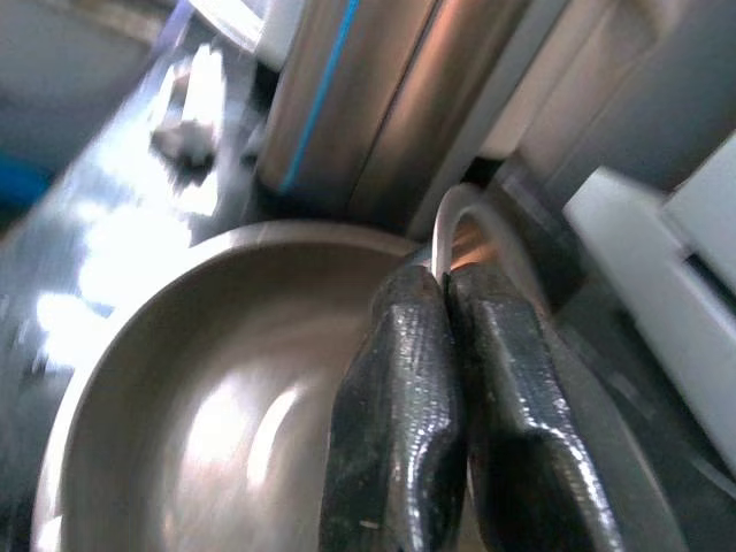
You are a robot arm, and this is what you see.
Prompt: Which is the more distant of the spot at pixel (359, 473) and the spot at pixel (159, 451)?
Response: The spot at pixel (159, 451)

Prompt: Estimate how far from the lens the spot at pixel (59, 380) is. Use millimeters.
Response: 144 millimeters

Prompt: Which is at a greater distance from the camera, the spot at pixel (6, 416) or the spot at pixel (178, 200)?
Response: The spot at pixel (178, 200)

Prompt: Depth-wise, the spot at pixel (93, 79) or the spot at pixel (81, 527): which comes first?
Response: The spot at pixel (81, 527)

